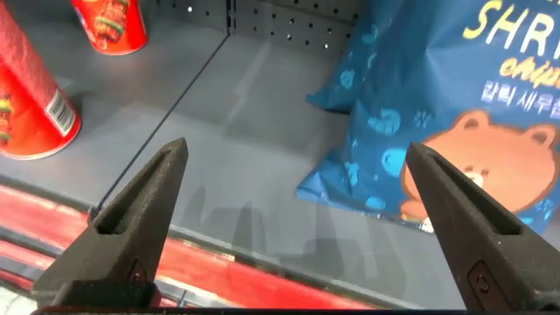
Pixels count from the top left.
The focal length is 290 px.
What's the spatial distance between the surface at (x=86, y=158) and the surface at (x=339, y=108)? Tell me briefly. -> Close to 26 centimetres.
Answer this for the image: the surface at (x=525, y=153) closer to the camera than the surface at (x=86, y=158)? Answer yes or no. -> Yes
Which is at a greater distance from the camera, the surface at (x=304, y=190) or the surface at (x=74, y=76)? Tell me briefly. -> The surface at (x=74, y=76) is further away.
Can you tell how far the surface at (x=46, y=63) is from the camera? Tell me briefly. -> Depth: 34 centimetres.
The surface at (x=239, y=254) closer than 10 centimetres to the lens? Answer yes or no. -> No
